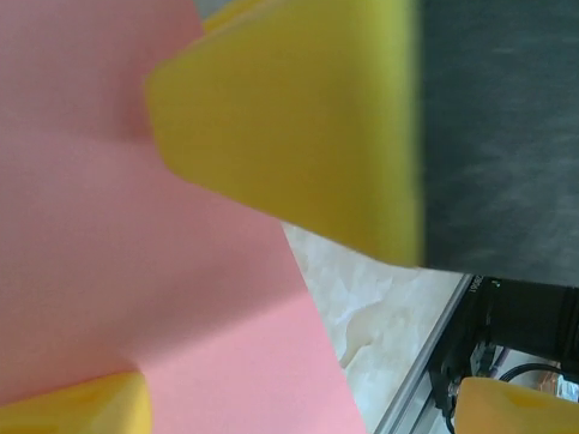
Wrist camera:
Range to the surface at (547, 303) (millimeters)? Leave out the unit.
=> 335
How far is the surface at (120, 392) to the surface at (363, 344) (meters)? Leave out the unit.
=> 0.189
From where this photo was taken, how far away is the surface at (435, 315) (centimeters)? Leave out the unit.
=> 32.7
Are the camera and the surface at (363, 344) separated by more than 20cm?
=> Yes
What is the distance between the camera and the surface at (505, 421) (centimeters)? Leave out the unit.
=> 7.2
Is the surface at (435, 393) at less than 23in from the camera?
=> Yes
